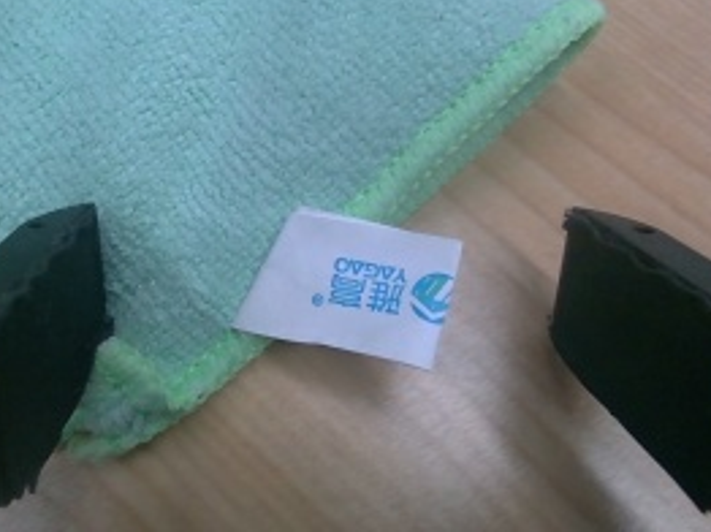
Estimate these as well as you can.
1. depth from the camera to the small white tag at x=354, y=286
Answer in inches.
3.3 in
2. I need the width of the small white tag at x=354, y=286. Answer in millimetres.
18 mm
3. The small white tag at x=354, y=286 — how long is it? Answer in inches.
1.1 in
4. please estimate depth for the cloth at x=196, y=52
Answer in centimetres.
10.1 cm
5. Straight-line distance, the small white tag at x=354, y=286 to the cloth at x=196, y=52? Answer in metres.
0.048 m
